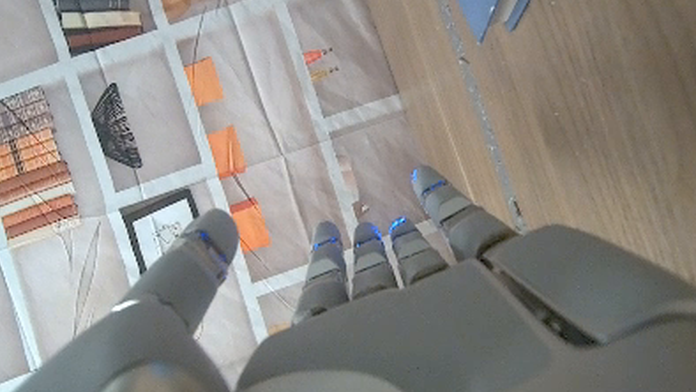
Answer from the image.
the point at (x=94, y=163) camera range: 54.8 centimeters
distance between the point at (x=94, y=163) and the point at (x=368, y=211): 37.7 centimeters
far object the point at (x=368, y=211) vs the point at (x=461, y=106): the point at (x=368, y=211)
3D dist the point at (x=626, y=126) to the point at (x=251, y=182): 45.8 centimeters
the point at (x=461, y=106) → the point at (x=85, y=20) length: 53.0 centimeters
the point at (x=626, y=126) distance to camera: 16.1 centimeters
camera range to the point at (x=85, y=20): 55.4 centimeters
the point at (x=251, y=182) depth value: 54.7 centimeters
